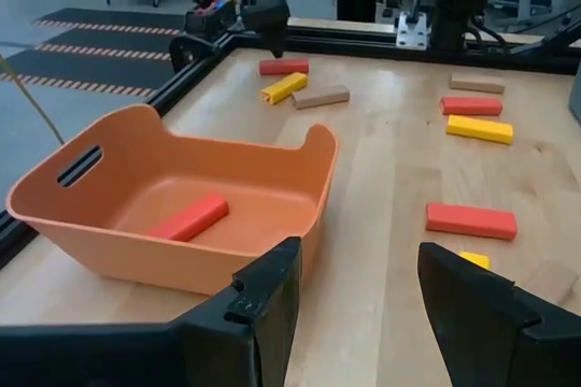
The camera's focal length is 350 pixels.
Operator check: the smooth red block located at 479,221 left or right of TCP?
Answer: right
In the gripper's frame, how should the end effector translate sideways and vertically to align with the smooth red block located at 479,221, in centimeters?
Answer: 11 to the right / 7 down
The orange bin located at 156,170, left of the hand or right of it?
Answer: left
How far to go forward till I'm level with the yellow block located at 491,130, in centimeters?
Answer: 31
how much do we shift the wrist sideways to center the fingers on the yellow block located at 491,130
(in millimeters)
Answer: 168 to the right
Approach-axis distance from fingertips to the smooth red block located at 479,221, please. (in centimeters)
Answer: 18
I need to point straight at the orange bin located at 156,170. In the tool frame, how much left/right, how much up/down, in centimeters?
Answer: 19 to the left / 4 down
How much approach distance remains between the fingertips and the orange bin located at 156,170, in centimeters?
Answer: 23
